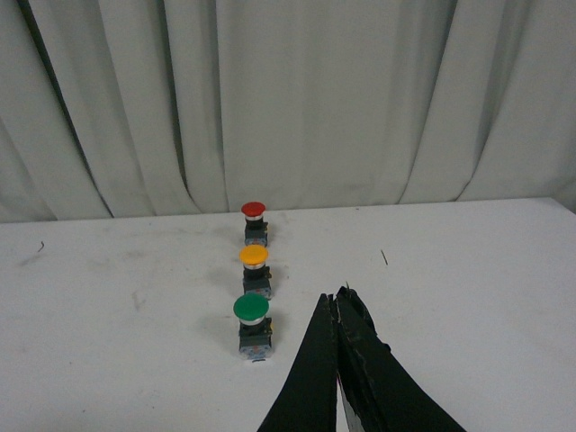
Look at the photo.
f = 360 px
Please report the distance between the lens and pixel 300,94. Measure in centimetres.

55.5

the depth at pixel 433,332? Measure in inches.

17.5

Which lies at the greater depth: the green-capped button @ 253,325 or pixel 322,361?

green-capped button @ 253,325

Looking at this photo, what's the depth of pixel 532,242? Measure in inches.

23.3

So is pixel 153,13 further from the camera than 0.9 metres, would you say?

no

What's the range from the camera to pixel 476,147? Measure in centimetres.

63.3

